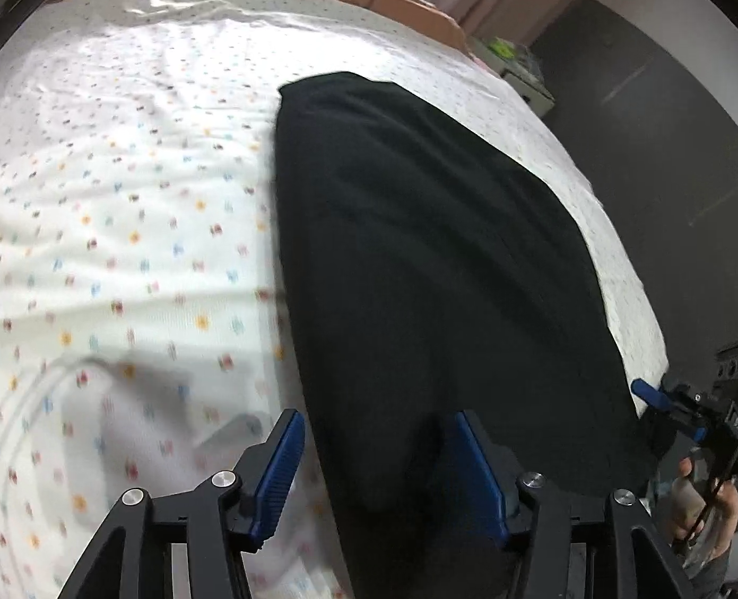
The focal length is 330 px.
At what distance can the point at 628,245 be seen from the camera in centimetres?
114.5

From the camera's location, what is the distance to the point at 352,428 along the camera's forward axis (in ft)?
0.445

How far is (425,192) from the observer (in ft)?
0.744

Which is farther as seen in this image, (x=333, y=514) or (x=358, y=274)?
(x=358, y=274)

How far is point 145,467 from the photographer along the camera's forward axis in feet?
0.374

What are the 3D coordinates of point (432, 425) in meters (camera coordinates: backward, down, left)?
(-0.147, 0.060, -0.031)

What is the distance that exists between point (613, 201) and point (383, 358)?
1.625 metres

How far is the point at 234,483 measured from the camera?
2.75 inches

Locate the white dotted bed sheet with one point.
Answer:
(107, 201)

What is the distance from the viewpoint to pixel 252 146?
0.765 feet

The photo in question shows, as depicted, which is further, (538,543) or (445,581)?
(445,581)

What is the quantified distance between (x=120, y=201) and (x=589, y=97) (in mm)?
1909

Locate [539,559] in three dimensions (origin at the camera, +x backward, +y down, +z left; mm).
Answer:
(-44, 52, -35)

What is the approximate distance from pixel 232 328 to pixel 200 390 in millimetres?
39

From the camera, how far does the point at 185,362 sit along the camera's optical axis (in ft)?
0.484

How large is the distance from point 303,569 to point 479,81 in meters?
0.877

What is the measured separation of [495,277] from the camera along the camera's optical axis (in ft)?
0.714

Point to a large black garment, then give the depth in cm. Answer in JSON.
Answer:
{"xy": [426, 280], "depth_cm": 18.8}

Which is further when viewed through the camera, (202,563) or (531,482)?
(531,482)
